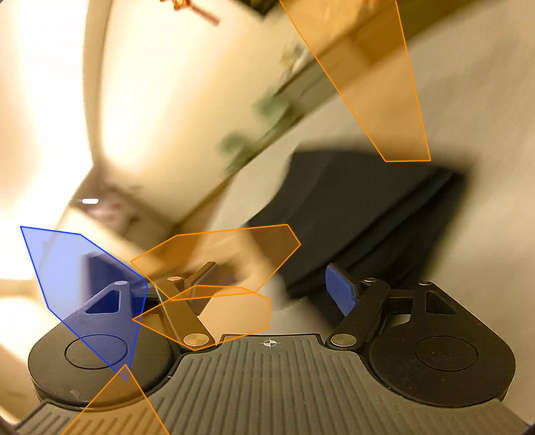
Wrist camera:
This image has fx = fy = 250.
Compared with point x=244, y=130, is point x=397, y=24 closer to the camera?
Yes.
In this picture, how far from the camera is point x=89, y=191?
3.53 m.
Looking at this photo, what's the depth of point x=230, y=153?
2.68 m.
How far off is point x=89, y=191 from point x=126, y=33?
2.98 m.
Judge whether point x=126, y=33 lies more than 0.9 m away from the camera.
Yes.
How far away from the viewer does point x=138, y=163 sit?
3.40 m.
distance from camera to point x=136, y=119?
2.59 m.
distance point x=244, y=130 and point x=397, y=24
1.76 m.
